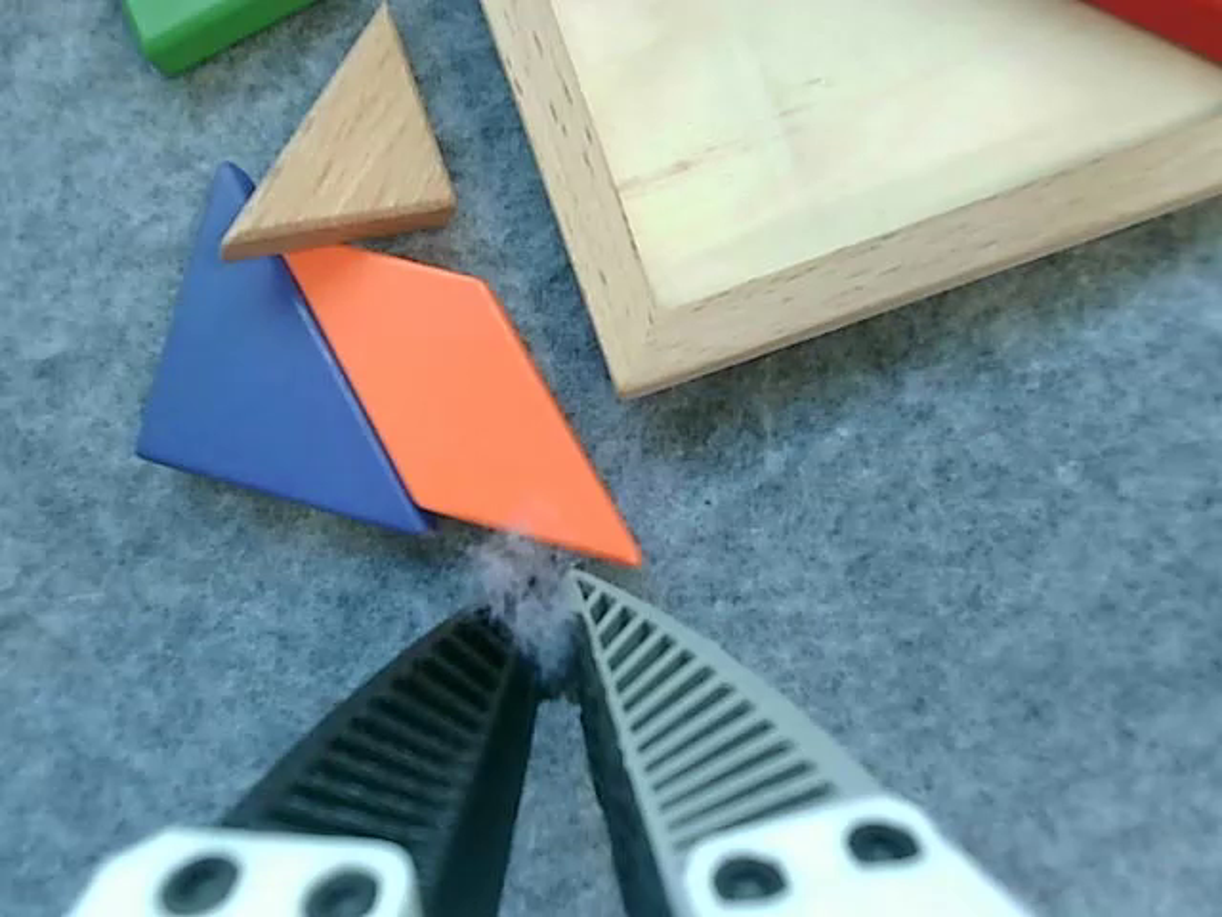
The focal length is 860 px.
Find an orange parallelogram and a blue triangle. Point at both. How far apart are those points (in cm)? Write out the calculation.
Orange parallelogram: pixel (449, 402), depth ≈ 12.7 cm
Blue triangle: pixel (251, 383), depth ≈ 12.9 cm
Difference in the image plane ≈ 3.0 cm
Depth difference = 12.9 − 12.7 = 0.2 cm
Distance = √(difference in the image plane² + depth difference²) = √(3.0² + 0.2²) = 3.0 cm
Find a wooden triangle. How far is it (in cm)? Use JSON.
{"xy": [354, 155], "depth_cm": 12.6}
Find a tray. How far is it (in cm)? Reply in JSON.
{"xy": [841, 172], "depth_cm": 13.0}
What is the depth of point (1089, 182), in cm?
12.1
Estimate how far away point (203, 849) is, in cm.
7.2
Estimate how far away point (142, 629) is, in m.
0.140
